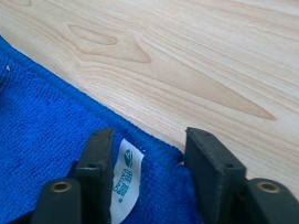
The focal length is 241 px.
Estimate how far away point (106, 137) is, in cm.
8.7
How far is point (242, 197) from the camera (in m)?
0.067
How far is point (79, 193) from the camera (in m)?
0.063
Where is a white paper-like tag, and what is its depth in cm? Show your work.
Position in the image: (126, 182)
Opposite edges: (121, 222), (131, 144)
Span in the image = sqrt((131 - 121)^2 + (222 - 144)^2) = 79 px
Real span: about 2.9 cm
Depth = focal length * real span / span in the image = 241 * 2.9 / 79 = 8.8 cm
